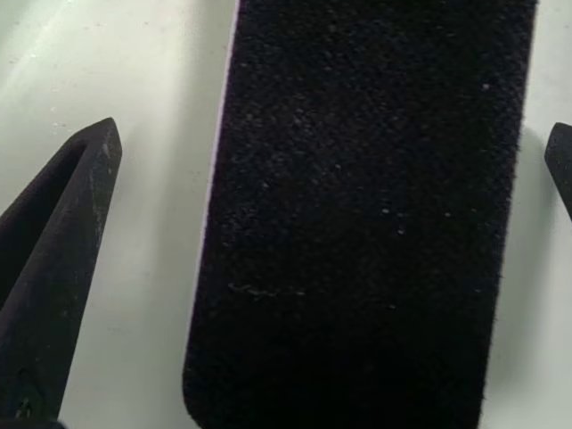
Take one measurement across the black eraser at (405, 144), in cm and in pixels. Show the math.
Real span ≈ 5.5 cm
Edges: (222, 118), (516, 161)
Apparent span = sqrt((516 - 222)^2 + (161 - 118)^2) = 297 px
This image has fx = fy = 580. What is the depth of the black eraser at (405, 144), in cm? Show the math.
Depth = focal length * real span / apparent span = 580 * 5.5 / 297 = 10.7 cm
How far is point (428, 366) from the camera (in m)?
0.102
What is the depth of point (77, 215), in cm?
9.6
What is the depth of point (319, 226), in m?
0.107
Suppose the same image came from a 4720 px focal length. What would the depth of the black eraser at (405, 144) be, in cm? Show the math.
Depth = focal length * real span / apparent span = 4720 * 5.5 / 297 = 87.4 cm
